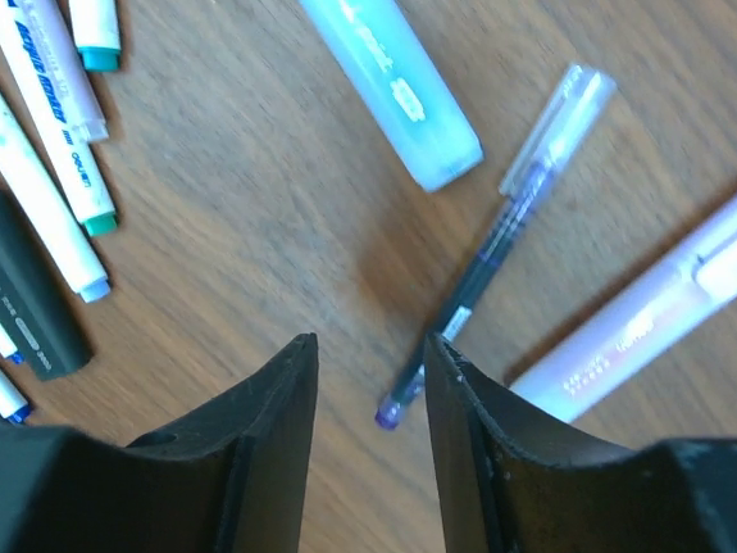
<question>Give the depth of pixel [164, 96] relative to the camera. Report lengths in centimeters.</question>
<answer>Roughly 17.5 cm.</answer>
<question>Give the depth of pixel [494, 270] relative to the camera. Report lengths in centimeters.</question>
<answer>Roughly 17.0 cm.</answer>
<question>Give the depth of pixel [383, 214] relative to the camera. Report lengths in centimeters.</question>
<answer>Roughly 17.7 cm.</answer>
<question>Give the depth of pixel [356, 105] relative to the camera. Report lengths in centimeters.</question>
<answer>Roughly 16.7 cm.</answer>
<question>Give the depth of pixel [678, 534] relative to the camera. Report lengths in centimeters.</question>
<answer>Roughly 3.1 cm.</answer>
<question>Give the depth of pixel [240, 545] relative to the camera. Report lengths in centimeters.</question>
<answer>Roughly 6.6 cm.</answer>
